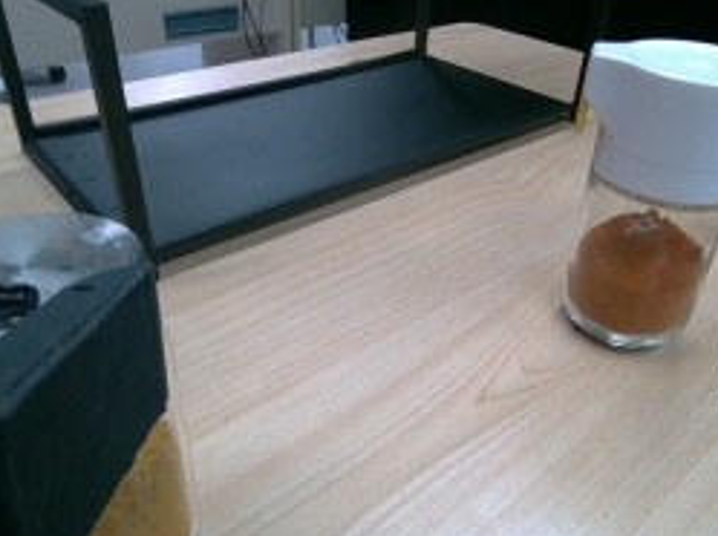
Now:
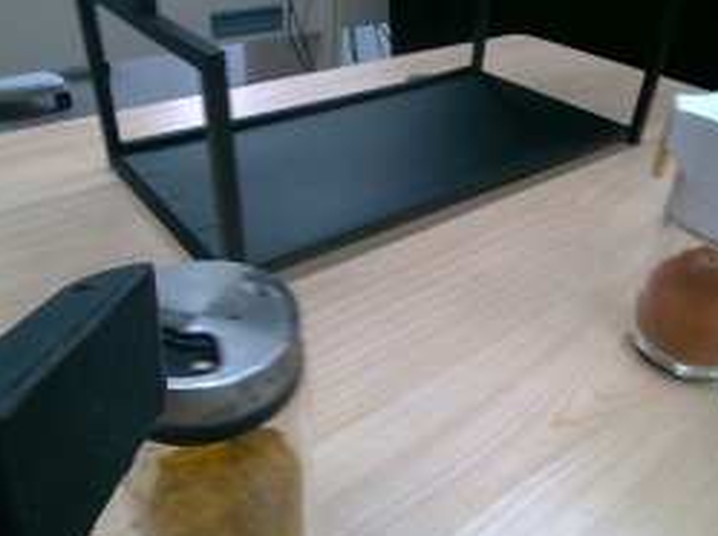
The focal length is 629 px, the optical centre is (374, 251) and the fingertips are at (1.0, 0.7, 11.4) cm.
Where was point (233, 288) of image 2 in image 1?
[71, 238]
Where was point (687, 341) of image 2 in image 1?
[620, 308]
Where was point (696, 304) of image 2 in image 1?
[627, 268]
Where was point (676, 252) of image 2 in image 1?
[607, 217]
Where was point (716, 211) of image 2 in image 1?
[639, 164]
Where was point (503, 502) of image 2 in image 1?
[415, 483]
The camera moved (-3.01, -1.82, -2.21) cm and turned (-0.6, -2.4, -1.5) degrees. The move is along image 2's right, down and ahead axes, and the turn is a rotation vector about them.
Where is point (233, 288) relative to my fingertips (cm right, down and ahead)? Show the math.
Match in image 1: (71, 238)
Lens distortion: small
Corrected for the turn = (71, 238) rotated by (0.6, 2.4, 1.5) degrees = (103, 224)
Parallax in x = 103 - 233 = -130 px
Pixels from centre = 103 - 374 = -271 px
Depth = (focal length · move right - pixels from centre · move ahead) / parallax = (629 · (-3.01) - (-271) · (-2.21)) / (-130) = (-1893.29 - 598.91) / (-130) = -2492.2 / (-130) = 19.2 cm
Right of the camera = (x - centre x) · depth / focal length = (233 - 374) · 19.2 / 629 = -4.3 cm
Down from the camera = (y - centre y) · depth / focal length = (288 - 251) · 19.2 / 629 = 1.1 cm
From the fingertips = (right, down, depth) - fingertips = (-4.3, 1.1, 19.2) - (1.0, 0.7, 11.4) = (-5.3, 0.4, 7.8) cm
Between the fingers? no
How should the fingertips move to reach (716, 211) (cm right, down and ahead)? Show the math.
Match in image 1: (639, 164)
Lens distortion: small
Corrected for the turn = (639, 164) rotated by (0.6, 2.4, 1.5) degrees = (673, 163)
Parallax in y = 163 - 211 = -48 px
Pixels from centre = 163 - 251 = -88 px
Depth = (focal length · move down - pixels from centre · move ahead) / parallax = (629 · (-1.82) - (-88) · (-2.21)) / (-48) = (-1144.78 - 194.48) / (-48) = -1339.26 / (-48) = 27.9 cm
Right of the camera = (x - centre x) · depth / focal length = (716 - 374) · 27.9 / 629 = 15.2 cm
Down from the camera = (y - centre y) · depth / focal length = (211 - 251) · 27.9 / 629 = -1.8 cm
From the fingertips = (right, down, depth) - fingertips = (15.2, -1.8, 27.9) - (1.0, 0.7, 11.4) = (14.2, -2.5, 16.5) cm
Between the fingers? no
